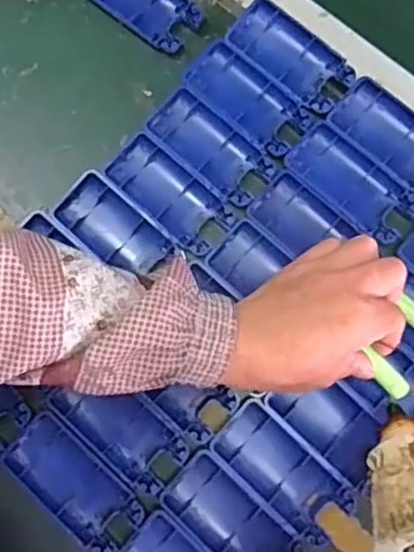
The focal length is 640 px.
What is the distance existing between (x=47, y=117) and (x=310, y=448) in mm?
293

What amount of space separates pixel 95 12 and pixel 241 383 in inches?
11.79

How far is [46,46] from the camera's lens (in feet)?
1.522

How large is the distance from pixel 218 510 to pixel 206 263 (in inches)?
6.34

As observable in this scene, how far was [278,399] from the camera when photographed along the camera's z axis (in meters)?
0.434

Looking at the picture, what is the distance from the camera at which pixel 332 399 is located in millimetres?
439

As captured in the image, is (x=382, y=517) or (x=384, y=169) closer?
(x=382, y=517)

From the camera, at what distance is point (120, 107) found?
0.460 meters

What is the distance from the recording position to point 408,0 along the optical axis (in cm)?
57.2

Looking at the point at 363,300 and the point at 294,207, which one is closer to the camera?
the point at 363,300

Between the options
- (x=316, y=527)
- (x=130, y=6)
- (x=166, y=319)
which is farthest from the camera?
(x=130, y=6)

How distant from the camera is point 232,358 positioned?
365mm

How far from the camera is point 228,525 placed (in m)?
0.431

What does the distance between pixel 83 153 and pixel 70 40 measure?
91 millimetres

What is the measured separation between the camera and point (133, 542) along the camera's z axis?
0.424m

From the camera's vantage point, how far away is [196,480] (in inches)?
17.07

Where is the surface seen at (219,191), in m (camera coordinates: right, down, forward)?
(0.008, -0.060, 0.444)

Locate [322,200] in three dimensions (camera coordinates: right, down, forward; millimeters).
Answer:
(81, -54, 449)

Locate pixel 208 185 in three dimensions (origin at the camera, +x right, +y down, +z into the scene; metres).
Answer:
(0.001, -0.065, 0.444)

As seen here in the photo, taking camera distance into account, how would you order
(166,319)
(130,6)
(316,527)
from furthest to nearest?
(130,6)
(316,527)
(166,319)

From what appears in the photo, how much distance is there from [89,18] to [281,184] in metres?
0.196

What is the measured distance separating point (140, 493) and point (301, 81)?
0.307 metres
